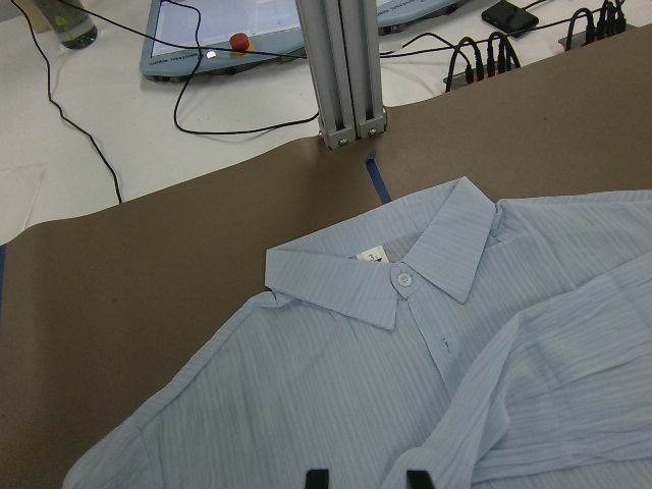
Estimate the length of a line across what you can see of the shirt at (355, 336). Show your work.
True span ≈ 20.7 cm
Edges: (278, 247), (434, 427)
Apparent span = √((434 - 278)² + (427 - 247)²) = 238 px
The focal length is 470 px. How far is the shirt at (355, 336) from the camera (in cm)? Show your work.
Depth = focal length × true span / apparent span = 470 × 20.7 / 238 = 40.9 cm
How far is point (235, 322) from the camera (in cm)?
41.7
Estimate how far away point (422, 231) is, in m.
0.436
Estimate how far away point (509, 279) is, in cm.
40.1
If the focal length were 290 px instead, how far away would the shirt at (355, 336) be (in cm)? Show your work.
Depth = focal length × true span / apparent span = 290 × 20.7 / 238 = 25.2 cm
